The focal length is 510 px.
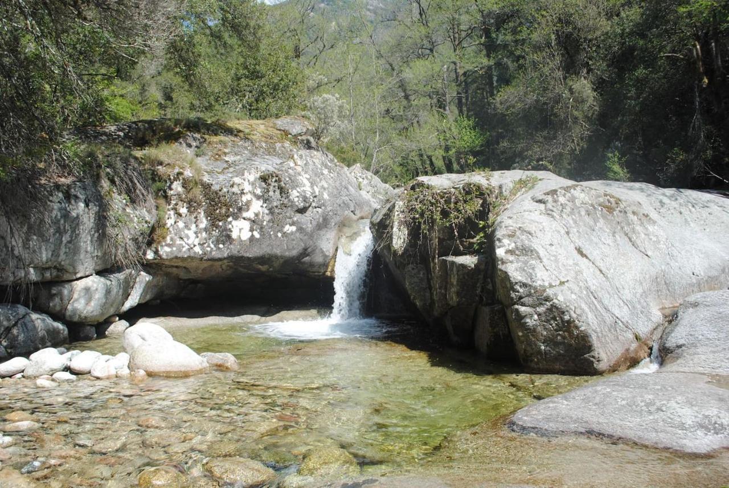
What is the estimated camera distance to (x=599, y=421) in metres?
4.13

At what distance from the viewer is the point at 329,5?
147 ft

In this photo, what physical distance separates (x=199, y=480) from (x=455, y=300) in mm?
5297

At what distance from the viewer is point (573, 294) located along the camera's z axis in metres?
6.50

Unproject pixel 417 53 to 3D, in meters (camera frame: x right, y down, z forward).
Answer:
(3.52, -12.56, 33.38)

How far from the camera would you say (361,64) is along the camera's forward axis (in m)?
29.9

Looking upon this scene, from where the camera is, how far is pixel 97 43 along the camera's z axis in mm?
8828

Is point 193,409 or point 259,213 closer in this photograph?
point 193,409

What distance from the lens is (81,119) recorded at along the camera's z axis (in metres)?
10.6

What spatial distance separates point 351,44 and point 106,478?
3107 centimetres

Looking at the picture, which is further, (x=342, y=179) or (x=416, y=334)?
(x=342, y=179)

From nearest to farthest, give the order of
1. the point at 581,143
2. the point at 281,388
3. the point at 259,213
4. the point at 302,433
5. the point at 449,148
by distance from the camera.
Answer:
1. the point at 302,433
2. the point at 281,388
3. the point at 259,213
4. the point at 581,143
5. the point at 449,148

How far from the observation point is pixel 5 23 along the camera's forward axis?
667 centimetres

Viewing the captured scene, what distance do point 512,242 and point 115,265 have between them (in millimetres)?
7196

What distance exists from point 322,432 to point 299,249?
6672mm

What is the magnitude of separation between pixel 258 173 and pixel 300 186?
38.1 inches

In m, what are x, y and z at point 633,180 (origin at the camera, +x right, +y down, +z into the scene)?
(10.36, -2.45, 19.45)

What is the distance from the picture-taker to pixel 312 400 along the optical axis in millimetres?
5832

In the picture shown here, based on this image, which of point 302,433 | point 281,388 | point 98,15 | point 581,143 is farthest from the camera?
point 581,143

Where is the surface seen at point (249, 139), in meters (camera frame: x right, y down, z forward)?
(-2.76, -2.49, 12.09)

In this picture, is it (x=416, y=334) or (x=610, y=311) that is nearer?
(x=610, y=311)

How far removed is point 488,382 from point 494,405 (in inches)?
33.4

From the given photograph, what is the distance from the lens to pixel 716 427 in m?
3.76
